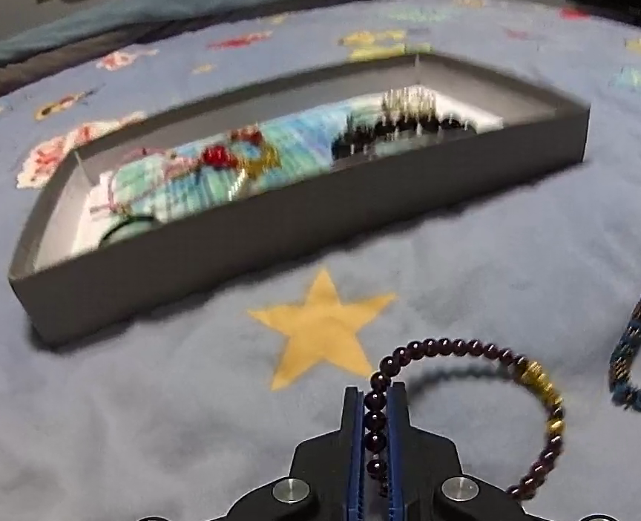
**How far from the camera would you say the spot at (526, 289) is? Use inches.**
6.4 inches

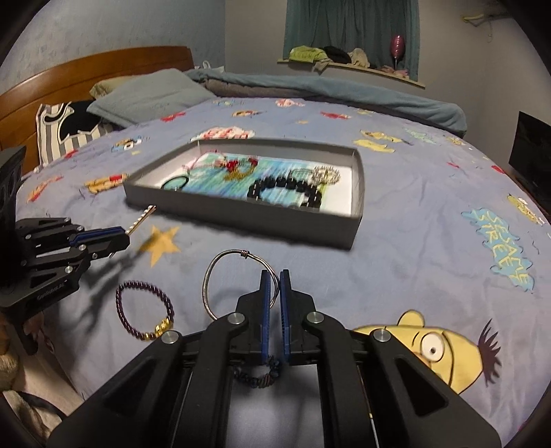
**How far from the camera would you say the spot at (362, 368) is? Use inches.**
2.5 inches

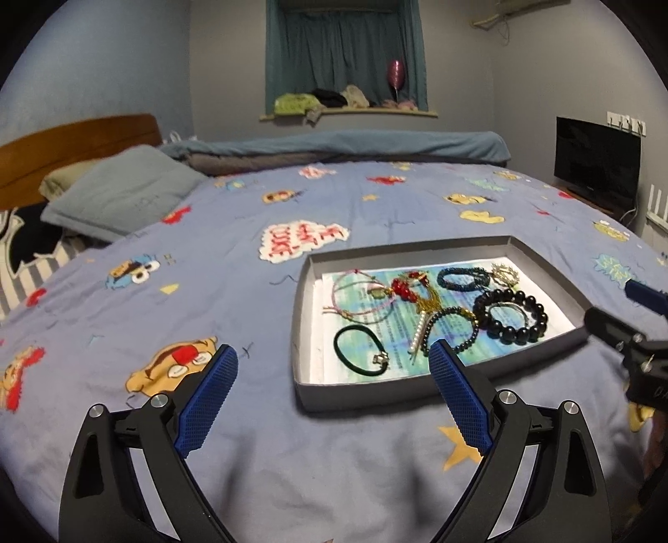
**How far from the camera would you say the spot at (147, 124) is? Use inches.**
43.6 inches

